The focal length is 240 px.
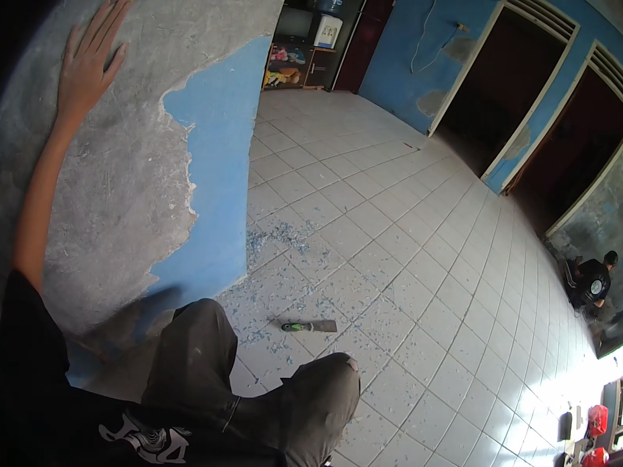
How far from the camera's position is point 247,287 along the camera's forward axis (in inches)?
35.14

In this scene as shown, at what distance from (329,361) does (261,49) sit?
65.8cm

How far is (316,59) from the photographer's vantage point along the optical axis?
7.238 feet

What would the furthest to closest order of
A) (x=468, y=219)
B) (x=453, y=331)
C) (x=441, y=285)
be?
(x=468, y=219) > (x=441, y=285) > (x=453, y=331)

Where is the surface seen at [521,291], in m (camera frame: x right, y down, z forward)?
(1.496, 0.423, 1.203)

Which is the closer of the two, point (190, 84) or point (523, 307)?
point (190, 84)

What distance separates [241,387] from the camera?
0.64 meters

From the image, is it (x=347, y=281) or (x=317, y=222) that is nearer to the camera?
(x=347, y=281)

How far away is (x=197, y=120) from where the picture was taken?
36.2cm

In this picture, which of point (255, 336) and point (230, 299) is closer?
point (255, 336)

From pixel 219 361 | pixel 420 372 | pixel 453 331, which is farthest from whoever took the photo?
pixel 453 331

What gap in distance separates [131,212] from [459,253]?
1.55 meters

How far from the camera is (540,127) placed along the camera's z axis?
143.7 cm

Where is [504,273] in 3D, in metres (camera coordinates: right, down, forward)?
(1.340, 0.281, 1.269)

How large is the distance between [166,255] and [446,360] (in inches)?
42.78

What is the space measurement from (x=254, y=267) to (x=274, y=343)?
12.70 inches

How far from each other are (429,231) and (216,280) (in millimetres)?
1165

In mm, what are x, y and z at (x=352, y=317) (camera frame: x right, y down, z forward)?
(152, 322, 877)

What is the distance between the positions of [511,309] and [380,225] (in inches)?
40.89

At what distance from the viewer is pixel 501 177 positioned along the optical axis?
204.4 centimetres

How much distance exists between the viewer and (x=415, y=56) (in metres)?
1.99

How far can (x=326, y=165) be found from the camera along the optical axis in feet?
4.80

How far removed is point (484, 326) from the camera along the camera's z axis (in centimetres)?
94.6
